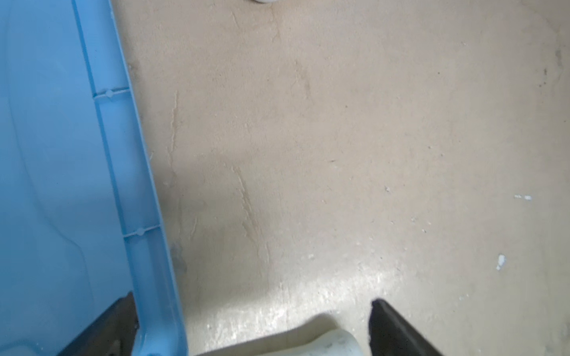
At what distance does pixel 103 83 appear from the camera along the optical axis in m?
0.144

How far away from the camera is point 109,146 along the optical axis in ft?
0.471

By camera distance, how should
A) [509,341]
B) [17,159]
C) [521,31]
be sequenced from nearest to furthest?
[17,159] → [509,341] → [521,31]

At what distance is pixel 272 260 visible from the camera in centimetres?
16.9

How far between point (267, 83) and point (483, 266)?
0.632 ft

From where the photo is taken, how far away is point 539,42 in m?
0.243

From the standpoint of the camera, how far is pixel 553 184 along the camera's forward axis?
234 mm

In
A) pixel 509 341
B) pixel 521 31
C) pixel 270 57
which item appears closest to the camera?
pixel 270 57

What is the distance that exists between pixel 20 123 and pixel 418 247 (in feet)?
0.833

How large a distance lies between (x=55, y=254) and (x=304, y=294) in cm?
14.2

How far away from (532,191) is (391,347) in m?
0.207

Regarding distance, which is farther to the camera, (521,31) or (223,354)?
(521,31)

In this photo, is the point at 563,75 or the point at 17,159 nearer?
the point at 17,159

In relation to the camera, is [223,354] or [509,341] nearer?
[223,354]

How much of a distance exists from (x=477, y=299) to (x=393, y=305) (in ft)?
0.207

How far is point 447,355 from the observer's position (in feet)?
0.647

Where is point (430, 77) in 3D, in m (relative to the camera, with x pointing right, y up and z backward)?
(0.106, 0.071, -0.211)

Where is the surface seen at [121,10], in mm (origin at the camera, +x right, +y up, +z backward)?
(-104, 99, -153)

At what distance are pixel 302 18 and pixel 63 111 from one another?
0.162 m

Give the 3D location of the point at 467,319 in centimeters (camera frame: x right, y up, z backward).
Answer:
(12.0, -8.9, -20.3)

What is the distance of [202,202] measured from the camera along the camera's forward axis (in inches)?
6.27

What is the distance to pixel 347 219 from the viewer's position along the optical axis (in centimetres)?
18.5

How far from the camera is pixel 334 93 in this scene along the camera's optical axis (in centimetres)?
18.9
